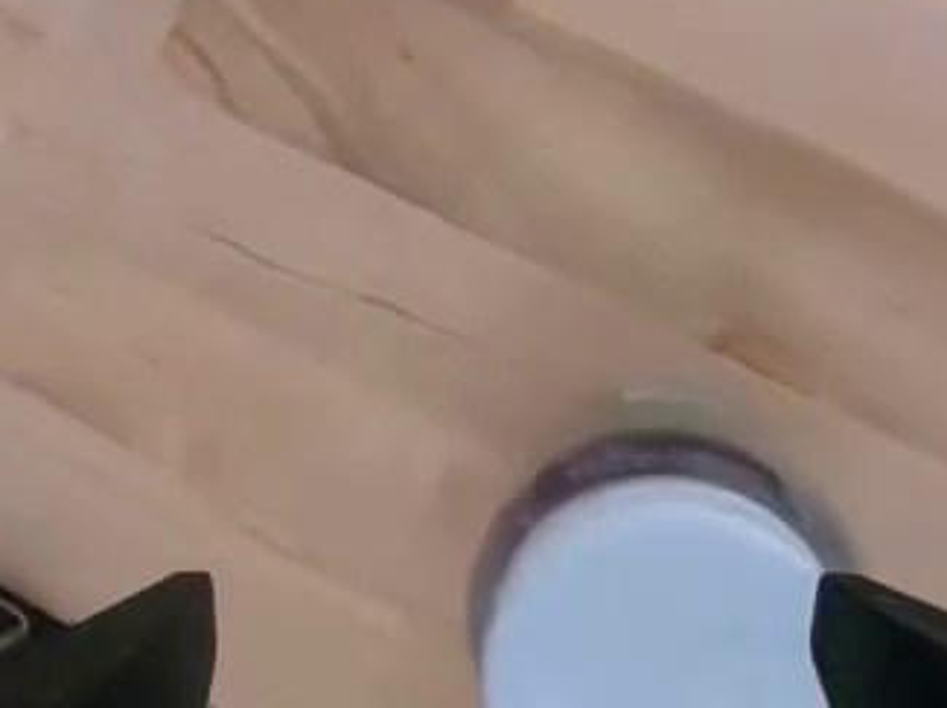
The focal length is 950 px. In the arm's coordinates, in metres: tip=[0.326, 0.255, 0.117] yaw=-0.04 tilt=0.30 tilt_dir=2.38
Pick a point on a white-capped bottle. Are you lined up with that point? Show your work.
White-capped bottle: at (654, 659)
Going straight down, the gripper lands at: (545, 560)
Error right in the picture ≈ 0.014 m
Error up in the picture ≈ -0.011 m
Picture right, in the arm's axes = (cos(yaw), sin(yaw)) = (cos(-0.04), sin(-0.04)) = (0.999, -0.040)
Picture up, in the arm's axes = (-sin(yaw), cos(yaw)) = (0.040, 0.999)
Move = error right × picture right + error up × picture up = 0.014 × (0.999, -0.040) + (-0.011) × (0.040, 0.999) = (0.014, -0.012) m
New position = tip + move = (0.326, 0.255) + (0.014, -0.012) = (0.340, 0.243) m
Distance to move = √(0.014² + (-0.012)²) = 0.018 m
Lined up (within 0.02 m)? 0.018 < 0.02, so yes
